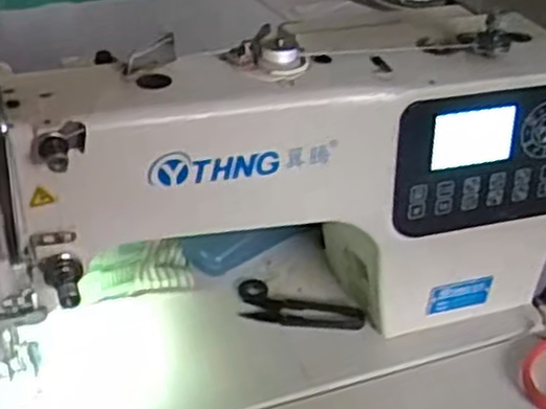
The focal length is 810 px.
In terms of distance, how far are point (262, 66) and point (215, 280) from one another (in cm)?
23.2

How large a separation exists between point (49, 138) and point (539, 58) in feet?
1.142

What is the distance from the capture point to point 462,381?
1.975ft

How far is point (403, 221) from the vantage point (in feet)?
1.867

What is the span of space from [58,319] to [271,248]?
0.632ft

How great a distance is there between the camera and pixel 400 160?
549 mm

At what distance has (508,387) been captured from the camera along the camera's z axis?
612mm

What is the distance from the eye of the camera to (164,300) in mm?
668

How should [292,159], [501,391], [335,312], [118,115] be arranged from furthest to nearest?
[335,312]
[501,391]
[292,159]
[118,115]

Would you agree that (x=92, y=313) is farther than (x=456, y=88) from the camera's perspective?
Yes

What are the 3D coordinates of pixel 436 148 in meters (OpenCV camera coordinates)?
(0.114, -0.039, 0.558)

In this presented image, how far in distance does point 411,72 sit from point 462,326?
0.769ft

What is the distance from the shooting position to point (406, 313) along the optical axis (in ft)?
2.086

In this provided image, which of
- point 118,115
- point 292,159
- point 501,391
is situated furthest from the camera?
point 501,391

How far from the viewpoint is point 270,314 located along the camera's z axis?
26.38 inches

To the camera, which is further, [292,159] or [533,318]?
[533,318]

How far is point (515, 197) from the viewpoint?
592 millimetres

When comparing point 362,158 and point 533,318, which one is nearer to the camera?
point 362,158

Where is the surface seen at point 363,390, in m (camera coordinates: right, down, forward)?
(0.064, 0.132, 0.581)

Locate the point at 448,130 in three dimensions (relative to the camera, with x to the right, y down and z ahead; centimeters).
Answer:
(12.1, -5.2, 55.5)

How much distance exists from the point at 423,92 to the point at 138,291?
29.4 cm

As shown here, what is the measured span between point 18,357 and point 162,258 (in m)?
0.152

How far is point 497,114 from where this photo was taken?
55.4 cm
